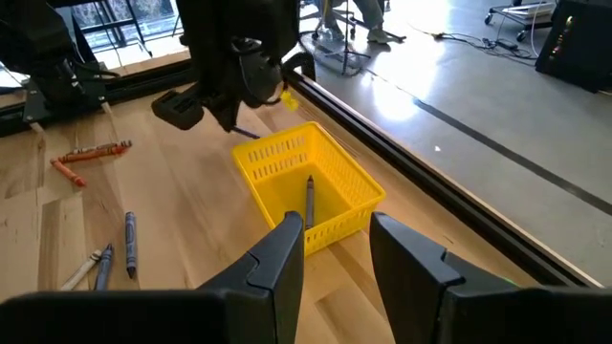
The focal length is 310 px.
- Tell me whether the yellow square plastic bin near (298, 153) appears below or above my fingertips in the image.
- Above.
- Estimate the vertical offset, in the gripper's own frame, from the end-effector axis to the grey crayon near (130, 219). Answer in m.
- 0.122 meters down.
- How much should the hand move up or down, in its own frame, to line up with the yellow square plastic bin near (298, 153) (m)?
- 0.064 meters down.
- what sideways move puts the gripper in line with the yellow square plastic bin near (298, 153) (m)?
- 0.028 meters left.
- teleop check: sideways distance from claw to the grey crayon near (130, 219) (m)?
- 0.222 meters left.
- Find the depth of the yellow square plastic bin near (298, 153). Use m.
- 0.404 meters.
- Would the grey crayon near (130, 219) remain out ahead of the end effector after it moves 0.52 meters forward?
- No.
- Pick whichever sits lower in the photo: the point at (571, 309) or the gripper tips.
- The point at (571, 309).
